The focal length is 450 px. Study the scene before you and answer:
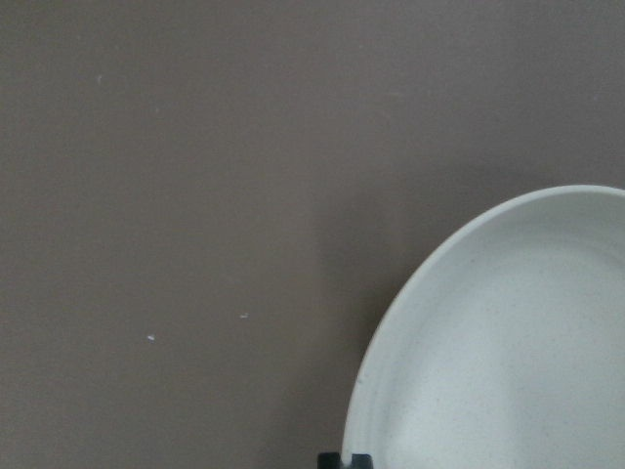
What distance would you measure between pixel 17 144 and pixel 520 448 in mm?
233

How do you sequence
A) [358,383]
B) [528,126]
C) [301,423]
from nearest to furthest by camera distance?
[358,383], [301,423], [528,126]

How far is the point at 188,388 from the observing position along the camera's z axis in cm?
18.1

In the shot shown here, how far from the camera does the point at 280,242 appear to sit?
0.615 feet

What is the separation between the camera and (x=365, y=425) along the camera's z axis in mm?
161

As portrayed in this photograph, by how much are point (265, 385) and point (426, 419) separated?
65 millimetres

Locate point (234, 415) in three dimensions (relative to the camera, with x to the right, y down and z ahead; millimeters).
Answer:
(-31, 72, 183)

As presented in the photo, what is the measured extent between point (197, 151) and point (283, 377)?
0.098 m

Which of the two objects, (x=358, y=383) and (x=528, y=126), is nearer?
(x=358, y=383)

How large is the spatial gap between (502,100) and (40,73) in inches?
7.57

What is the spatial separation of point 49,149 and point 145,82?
0.044 m

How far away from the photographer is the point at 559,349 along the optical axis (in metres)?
0.191

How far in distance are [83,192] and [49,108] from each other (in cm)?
3.4

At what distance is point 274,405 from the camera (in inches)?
7.30

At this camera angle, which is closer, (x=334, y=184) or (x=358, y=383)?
(x=358, y=383)

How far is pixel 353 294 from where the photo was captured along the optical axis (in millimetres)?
192

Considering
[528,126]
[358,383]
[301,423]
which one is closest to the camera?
[358,383]

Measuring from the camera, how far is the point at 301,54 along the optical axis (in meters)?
0.190

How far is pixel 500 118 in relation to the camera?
0.673ft

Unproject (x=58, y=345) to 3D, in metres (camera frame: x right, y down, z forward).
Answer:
(-0.097, 0.041, 0.173)

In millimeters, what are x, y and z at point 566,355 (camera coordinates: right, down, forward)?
(107, 50, 192)

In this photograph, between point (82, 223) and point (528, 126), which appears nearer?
point (82, 223)

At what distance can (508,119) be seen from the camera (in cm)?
20.6
